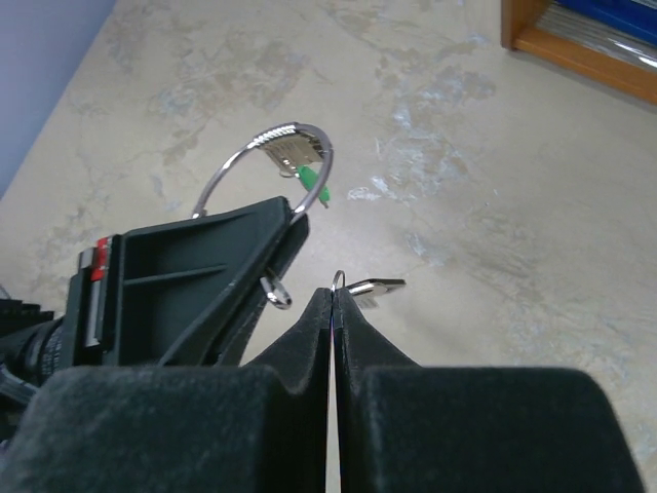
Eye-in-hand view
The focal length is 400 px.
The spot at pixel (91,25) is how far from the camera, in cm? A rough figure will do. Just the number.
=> 64
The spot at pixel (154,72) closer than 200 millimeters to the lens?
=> no
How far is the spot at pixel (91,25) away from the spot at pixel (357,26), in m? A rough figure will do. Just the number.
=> 0.47
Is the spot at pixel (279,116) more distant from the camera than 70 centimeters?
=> no
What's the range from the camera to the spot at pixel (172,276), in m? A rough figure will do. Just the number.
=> 0.17
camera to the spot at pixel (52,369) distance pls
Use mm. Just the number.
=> 184
